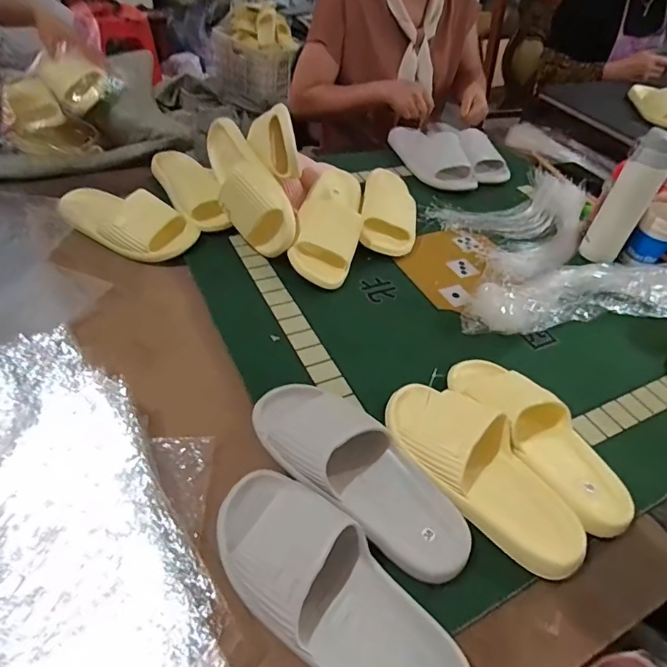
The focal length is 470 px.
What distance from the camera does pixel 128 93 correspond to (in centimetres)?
94.8

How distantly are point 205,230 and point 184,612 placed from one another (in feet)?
1.831

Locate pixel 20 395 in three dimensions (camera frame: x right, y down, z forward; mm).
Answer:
(-315, 62, 474)

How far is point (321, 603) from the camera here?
1.334ft

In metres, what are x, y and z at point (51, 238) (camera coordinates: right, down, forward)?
(-0.412, -0.140, 0.690)

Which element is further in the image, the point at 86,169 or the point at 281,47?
the point at 281,47

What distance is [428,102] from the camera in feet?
3.565

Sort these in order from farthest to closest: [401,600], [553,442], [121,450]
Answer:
[553,442] > [121,450] > [401,600]

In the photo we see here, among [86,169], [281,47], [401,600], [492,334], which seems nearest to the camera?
[401,600]

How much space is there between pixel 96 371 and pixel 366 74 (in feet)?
3.155

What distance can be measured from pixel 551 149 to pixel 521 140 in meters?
0.078

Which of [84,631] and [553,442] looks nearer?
[84,631]

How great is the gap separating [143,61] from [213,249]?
764 millimetres

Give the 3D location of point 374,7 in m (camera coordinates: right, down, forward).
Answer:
(0.090, -0.720, 1.041)

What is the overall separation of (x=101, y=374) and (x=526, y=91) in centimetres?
188.2

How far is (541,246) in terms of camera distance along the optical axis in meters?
0.847

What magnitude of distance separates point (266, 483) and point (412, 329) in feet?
1.107

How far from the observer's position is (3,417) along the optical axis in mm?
463

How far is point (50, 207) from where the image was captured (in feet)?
2.521

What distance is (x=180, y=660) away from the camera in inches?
13.90

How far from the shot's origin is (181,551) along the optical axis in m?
0.410

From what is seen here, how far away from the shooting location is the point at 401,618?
40.6cm

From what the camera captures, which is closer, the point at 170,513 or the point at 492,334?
the point at 170,513
